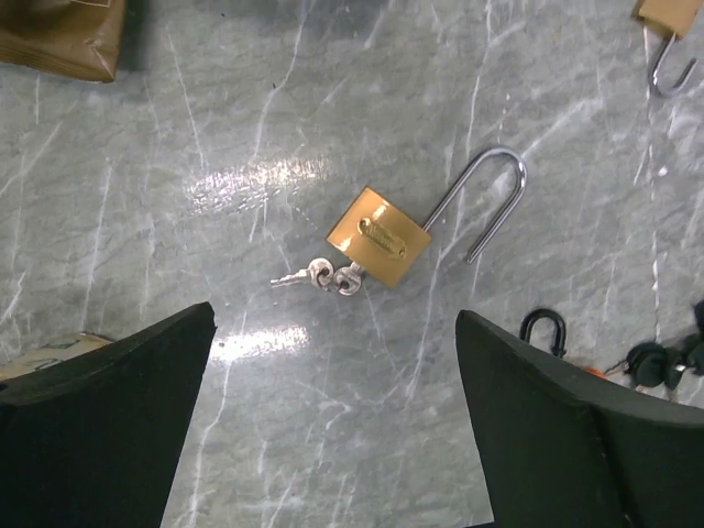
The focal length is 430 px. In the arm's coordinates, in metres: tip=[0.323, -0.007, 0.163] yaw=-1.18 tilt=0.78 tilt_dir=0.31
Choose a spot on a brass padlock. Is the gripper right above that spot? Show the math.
Brass padlock: at (382, 241)
Where the gripper would land: (327, 270)
Offset right in the image ≈ 0.036 m
Offset up in the image ≈ 0.020 m
Image right, in the arm's axes = (cos(yaw), sin(yaw)) = (cos(-1.18), sin(-1.18)) = (0.381, -0.925)
Image up, in the arm's axes = (-sin(yaw), cos(yaw)) = (0.925, 0.381)
Move = offset right · image right + offset up · image up = 0.036 · (0.381, -0.925) + 0.020 · (0.925, 0.381) = (0.032, -0.026) m
Goal = tip + move = (0.323, -0.007) + (0.032, -0.026) = (0.355, -0.033) m
Length of the move = √(0.032² + (-0.026)²) = 0.041 m
Lined up (within 0.02 m)? 0.041 ≥ 0.02, so no
